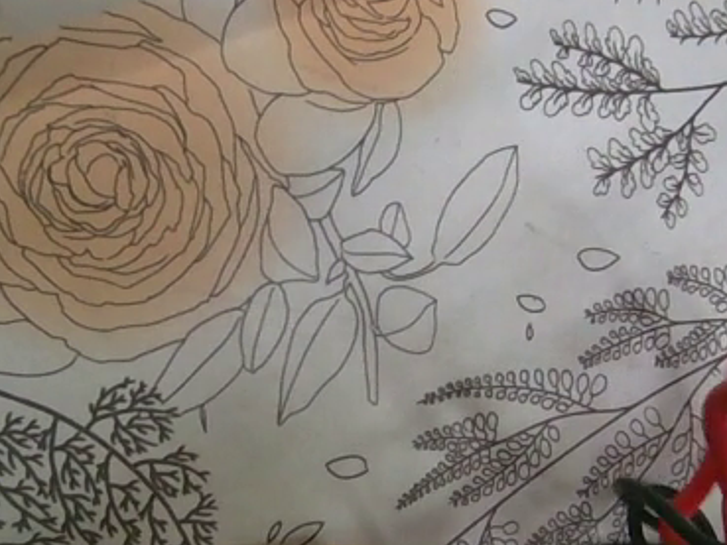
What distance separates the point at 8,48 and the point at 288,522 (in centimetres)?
6.5

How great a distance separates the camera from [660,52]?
0.122 m

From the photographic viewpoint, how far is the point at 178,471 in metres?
0.088

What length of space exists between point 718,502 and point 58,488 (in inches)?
3.72

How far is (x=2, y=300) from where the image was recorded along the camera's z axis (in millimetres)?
83

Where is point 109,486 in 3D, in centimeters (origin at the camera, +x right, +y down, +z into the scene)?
(-2.9, 2.5, 8.5)

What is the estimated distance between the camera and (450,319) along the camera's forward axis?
0.104 meters

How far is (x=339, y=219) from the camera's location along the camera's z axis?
0.325ft

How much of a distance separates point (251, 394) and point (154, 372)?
0.039ft

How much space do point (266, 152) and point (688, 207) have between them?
0.066m

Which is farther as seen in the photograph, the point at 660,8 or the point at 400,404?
the point at 660,8

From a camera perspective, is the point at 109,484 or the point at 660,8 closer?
the point at 109,484

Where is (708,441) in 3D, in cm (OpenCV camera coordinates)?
(5.0, 2.5, 11.6)

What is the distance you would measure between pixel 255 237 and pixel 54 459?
0.035 meters

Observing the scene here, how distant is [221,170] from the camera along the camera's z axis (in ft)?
0.307

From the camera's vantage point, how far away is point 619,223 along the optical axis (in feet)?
0.380

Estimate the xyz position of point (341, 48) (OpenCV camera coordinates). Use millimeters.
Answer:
(-3, -29, 101)

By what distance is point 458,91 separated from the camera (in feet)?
0.353

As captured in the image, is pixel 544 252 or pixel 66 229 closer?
pixel 66 229

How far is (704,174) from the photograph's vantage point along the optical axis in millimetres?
123
